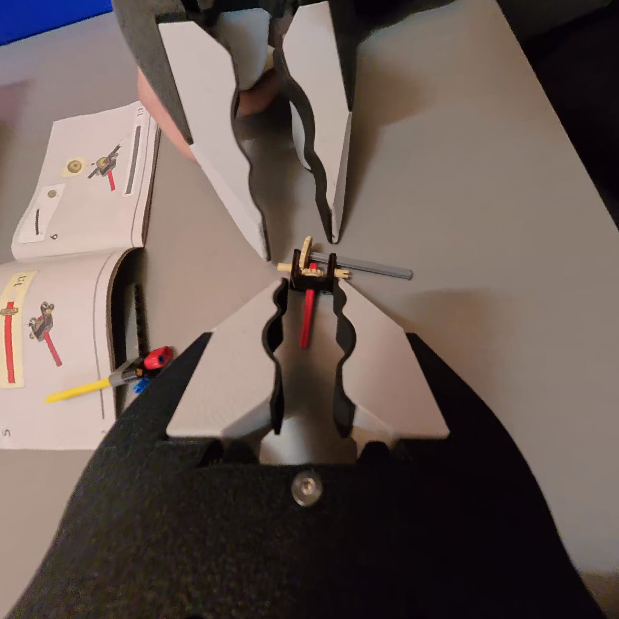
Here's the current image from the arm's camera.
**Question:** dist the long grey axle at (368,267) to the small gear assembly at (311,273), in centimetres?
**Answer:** 3.4

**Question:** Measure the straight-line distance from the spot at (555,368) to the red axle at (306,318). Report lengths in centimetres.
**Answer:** 12.5

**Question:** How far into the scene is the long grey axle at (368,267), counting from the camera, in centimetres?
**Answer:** 15.0

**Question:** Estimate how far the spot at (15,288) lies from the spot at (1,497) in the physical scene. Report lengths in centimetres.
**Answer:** 12.1

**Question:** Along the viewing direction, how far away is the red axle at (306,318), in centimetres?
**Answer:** 14.4

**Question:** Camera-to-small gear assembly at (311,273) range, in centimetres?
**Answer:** 14.2

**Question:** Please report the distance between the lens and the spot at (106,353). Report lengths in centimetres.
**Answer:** 14.8

